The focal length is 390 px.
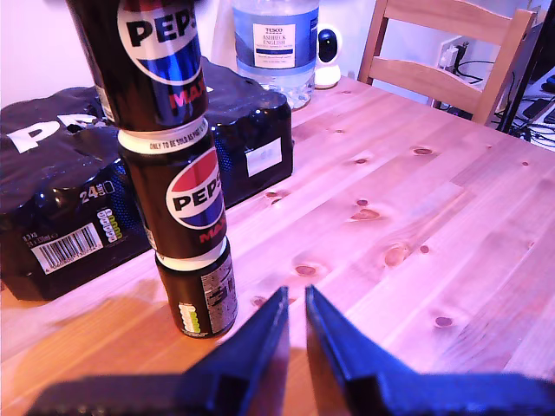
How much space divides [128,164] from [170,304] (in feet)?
0.506

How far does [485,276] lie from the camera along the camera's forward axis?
1.476ft

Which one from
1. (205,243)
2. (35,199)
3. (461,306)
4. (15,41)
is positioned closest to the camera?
(205,243)

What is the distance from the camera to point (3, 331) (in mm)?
400

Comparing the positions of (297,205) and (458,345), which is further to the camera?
(297,205)

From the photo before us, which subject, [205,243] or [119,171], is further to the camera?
[119,171]

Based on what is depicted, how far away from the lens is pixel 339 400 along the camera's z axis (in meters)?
0.081

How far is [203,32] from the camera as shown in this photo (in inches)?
27.75

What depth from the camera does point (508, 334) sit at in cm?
39.2

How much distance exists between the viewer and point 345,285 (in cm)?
44.1

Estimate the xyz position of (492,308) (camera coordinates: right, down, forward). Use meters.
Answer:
(0.221, 0.102, 0.416)

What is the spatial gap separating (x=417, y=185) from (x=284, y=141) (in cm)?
20.9

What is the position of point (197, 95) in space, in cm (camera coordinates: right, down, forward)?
(-5.4, -7.3, 24.4)

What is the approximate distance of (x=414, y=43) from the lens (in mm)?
1222

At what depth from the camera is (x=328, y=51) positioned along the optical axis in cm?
80.3

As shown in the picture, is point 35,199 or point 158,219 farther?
point 35,199

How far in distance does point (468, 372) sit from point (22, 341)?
431 millimetres

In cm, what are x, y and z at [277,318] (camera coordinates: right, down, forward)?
(-0.1, 2.9, 10.6)

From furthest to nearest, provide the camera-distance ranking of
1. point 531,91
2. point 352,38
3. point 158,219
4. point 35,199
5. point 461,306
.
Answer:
point 531,91, point 352,38, point 461,306, point 35,199, point 158,219

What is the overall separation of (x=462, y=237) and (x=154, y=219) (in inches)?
15.18

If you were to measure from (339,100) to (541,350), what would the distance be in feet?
1.880

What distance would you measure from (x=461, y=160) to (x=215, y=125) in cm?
39.9

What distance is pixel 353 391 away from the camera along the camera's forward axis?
0.228 ft
